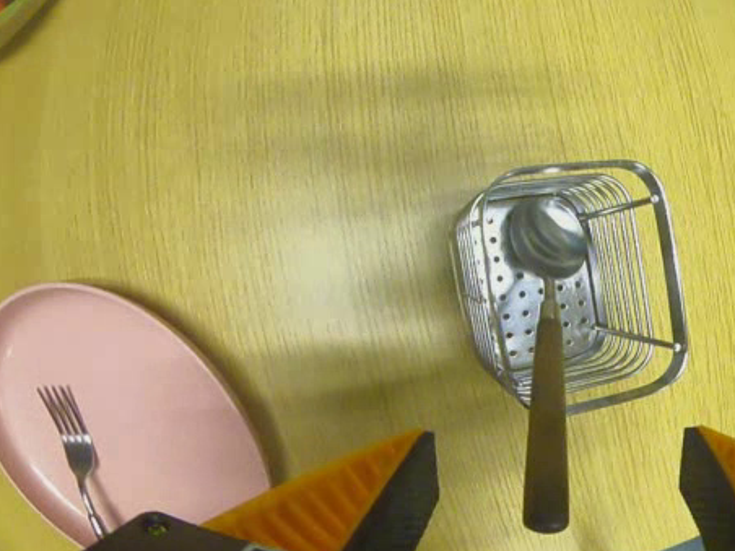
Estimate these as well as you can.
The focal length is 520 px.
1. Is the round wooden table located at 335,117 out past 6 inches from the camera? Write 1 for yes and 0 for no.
1
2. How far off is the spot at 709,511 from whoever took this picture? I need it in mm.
98 millimetres
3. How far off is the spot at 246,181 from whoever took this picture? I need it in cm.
28.3 centimetres
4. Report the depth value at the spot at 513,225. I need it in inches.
10.2 inches
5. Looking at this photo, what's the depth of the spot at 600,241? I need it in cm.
26.2 centimetres
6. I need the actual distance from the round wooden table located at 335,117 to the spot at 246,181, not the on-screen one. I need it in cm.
6.4 centimetres
